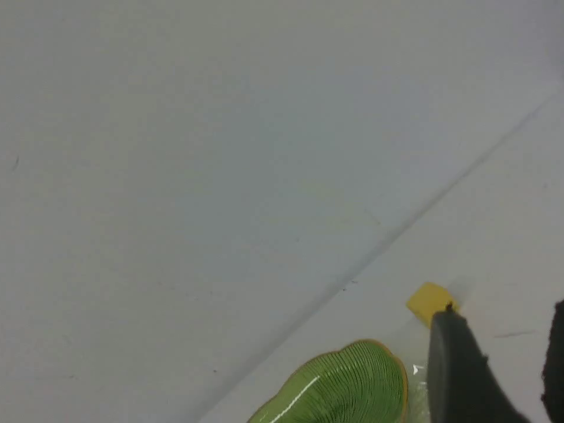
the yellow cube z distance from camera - 52.3 cm.
